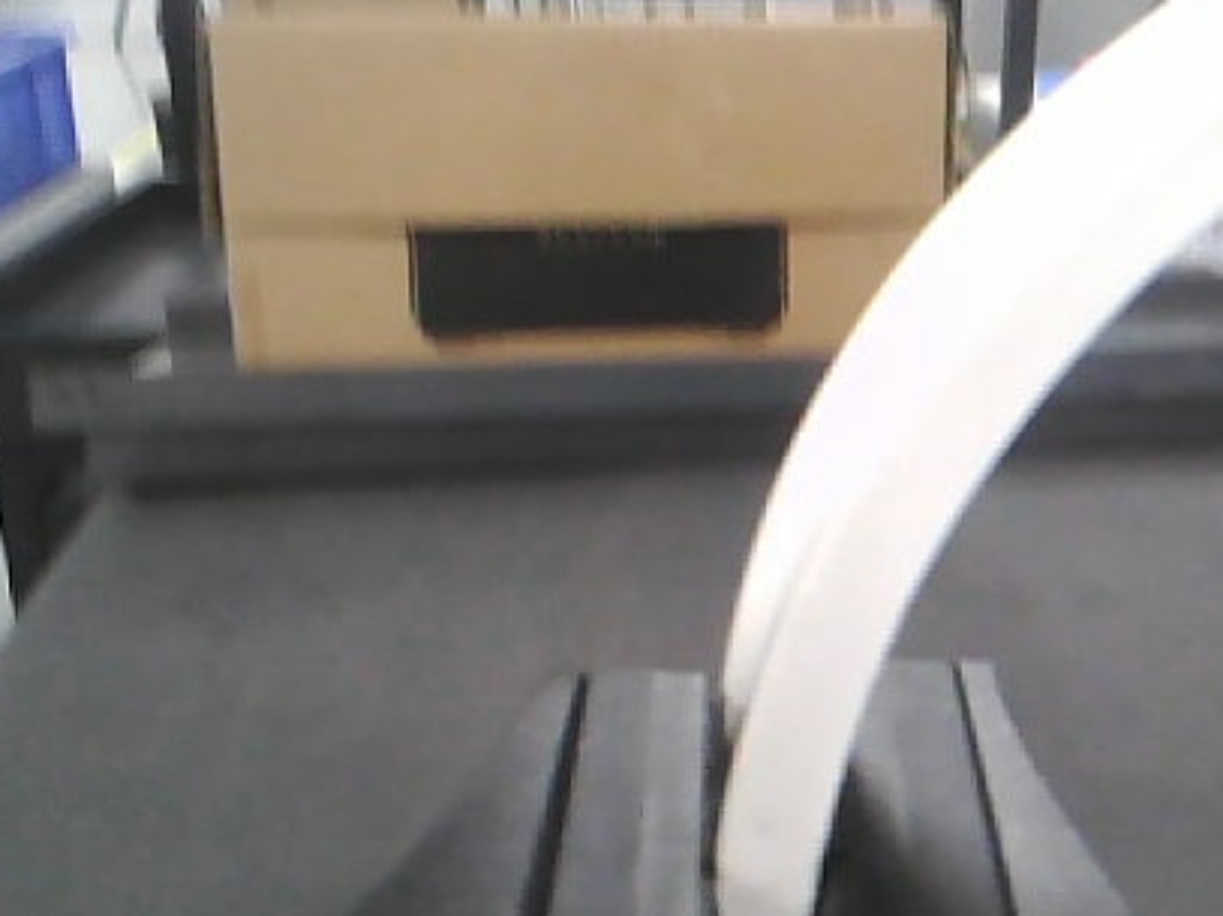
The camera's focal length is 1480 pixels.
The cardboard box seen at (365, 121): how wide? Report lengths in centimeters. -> That'd be about 13 centimeters.
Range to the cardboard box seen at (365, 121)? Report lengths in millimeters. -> That's 916 millimeters.
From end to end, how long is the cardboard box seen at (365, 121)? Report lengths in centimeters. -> Best guess, 46 centimeters.
